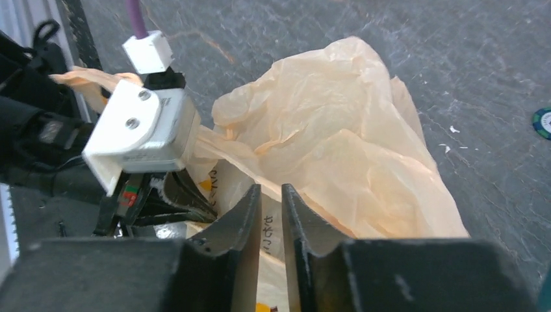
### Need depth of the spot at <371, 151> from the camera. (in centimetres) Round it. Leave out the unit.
21

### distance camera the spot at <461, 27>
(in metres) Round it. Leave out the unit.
0.35

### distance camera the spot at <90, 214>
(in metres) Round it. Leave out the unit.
0.32

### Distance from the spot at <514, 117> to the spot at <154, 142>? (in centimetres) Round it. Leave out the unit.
37

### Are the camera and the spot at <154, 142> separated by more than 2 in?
yes

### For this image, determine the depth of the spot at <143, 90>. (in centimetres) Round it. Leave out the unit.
15

